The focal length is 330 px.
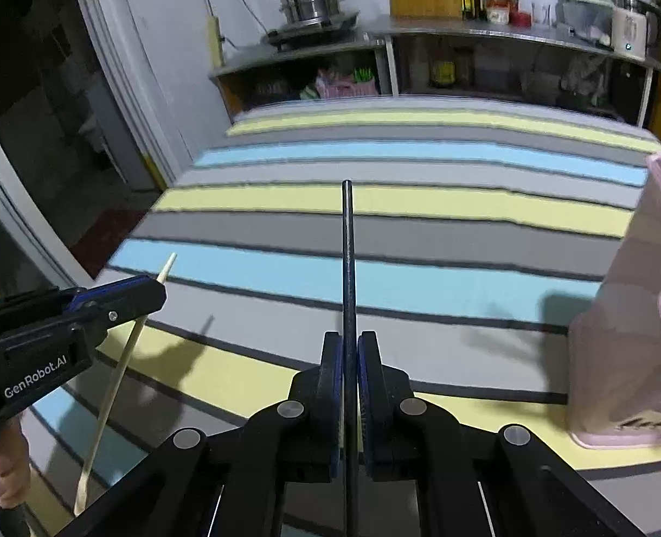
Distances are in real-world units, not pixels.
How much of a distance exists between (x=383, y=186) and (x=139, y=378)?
0.987 feet

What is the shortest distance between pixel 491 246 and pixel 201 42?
138.9 cm

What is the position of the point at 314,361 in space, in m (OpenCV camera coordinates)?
(-0.012, 0.064, 0.226)

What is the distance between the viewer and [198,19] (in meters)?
1.007

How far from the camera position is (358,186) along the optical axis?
34.7 cm

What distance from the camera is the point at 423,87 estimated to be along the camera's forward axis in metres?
1.289

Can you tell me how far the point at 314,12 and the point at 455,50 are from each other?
2.002ft

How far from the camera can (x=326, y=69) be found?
1167 millimetres

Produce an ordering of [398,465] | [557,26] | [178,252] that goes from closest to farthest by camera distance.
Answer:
[398,465], [178,252], [557,26]

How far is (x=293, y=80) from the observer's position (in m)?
1.286

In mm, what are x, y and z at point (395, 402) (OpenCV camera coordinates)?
(17, 35, 82)

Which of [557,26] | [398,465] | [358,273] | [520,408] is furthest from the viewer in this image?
[557,26]

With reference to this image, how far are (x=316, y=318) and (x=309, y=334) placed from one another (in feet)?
0.047

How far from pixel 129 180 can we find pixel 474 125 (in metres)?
2.199

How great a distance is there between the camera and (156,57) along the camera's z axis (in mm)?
929

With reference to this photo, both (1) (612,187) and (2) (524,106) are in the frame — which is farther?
(2) (524,106)

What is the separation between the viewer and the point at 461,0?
974 mm

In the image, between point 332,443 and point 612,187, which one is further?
point 612,187

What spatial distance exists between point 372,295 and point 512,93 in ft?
4.685

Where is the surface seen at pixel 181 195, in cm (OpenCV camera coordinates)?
(-20.7, -10.0, 42.5)

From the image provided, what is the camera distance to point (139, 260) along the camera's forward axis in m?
0.348

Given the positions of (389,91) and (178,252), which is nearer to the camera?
(178,252)

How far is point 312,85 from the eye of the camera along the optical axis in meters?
1.217
